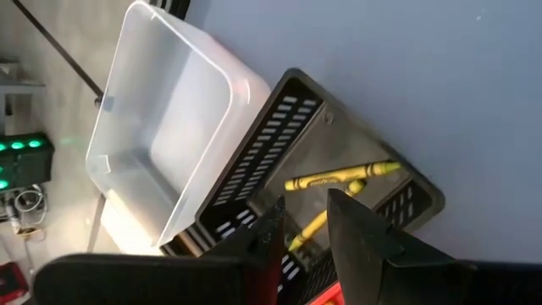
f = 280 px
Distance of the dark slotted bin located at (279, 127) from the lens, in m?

approx. 0.200m

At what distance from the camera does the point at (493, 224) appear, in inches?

approx. 6.5in

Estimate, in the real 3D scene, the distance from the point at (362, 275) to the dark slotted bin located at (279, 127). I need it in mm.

approx. 142mm

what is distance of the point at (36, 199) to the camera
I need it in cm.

approx. 290.9cm

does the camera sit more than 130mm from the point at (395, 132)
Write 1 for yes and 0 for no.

1

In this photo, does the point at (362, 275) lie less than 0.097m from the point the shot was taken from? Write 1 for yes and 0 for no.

1

